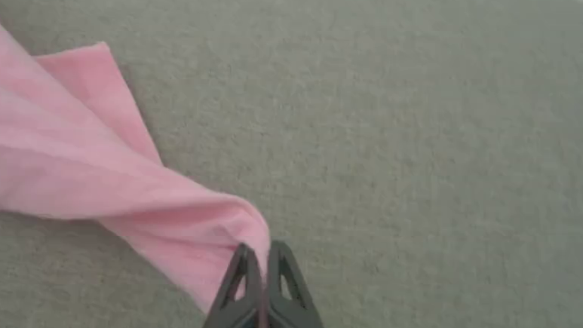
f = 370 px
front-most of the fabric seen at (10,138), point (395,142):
fabric seen at (10,138)
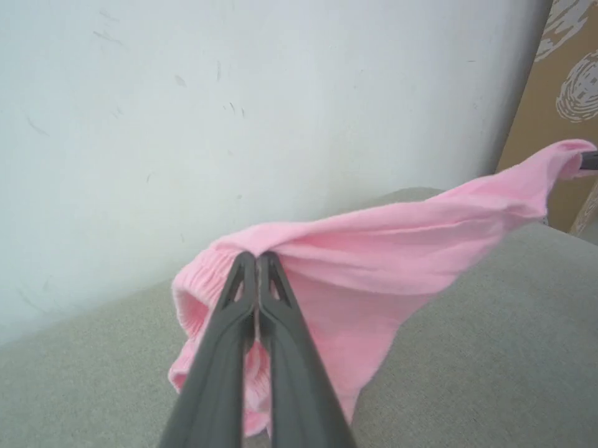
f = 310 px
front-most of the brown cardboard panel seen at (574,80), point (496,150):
brown cardboard panel seen at (574,80)
